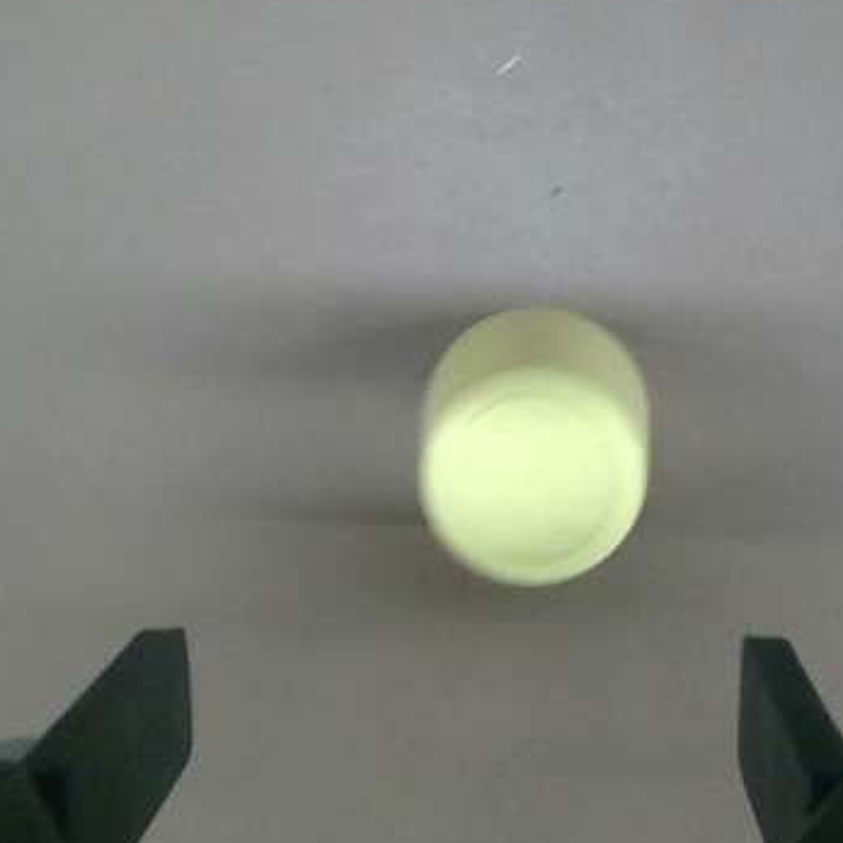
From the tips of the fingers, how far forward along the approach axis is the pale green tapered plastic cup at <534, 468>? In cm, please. 7 centimeters
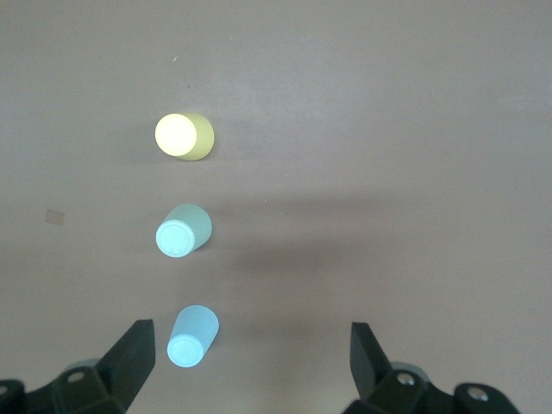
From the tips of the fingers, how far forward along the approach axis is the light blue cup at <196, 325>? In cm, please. 36 centimeters
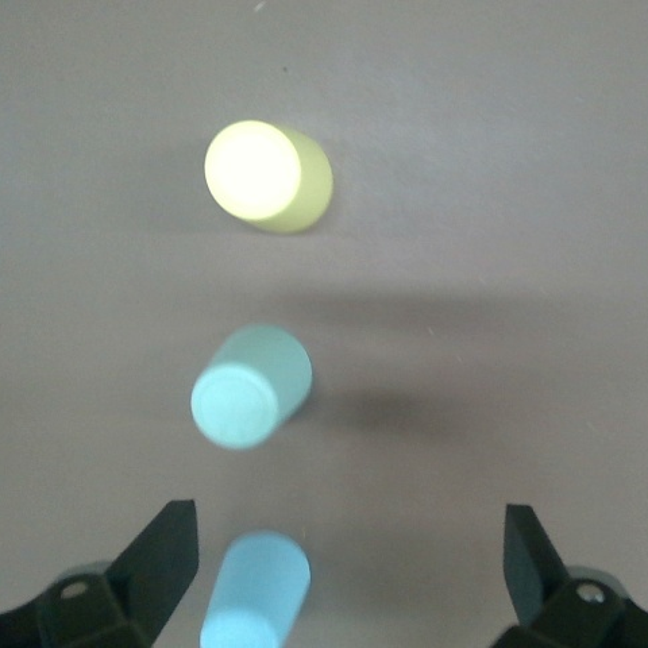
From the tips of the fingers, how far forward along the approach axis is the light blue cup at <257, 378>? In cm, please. 16 centimeters
